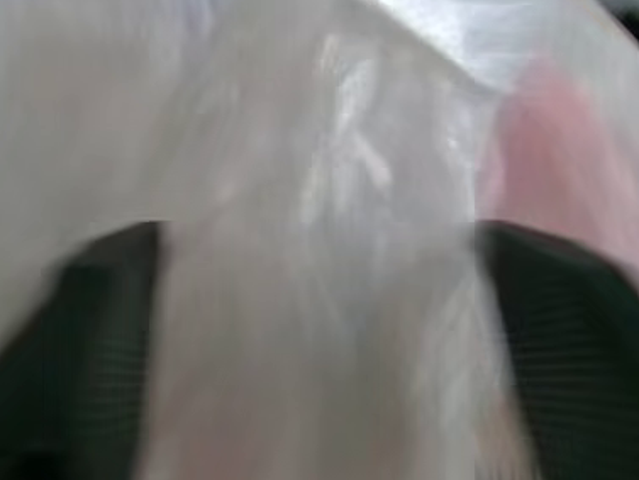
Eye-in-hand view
Query: distance camera pixel x=538, y=470
Result: 88 mm
Query: From where this photo was taken, how far away is pixel x=570, y=318?
Result: 82 mm
Query: So how far is pixel x=492, y=224 from pixel x=48, y=301?
Result: 67 mm
Query: Give me the depth of pixel x=505, y=290.
Result: 97 mm
Query: Looking at this photo, what's the depth of pixel x=48, y=301?
Result: 74 mm
Query: Pixel x=7, y=355 — depth?
Result: 69 mm
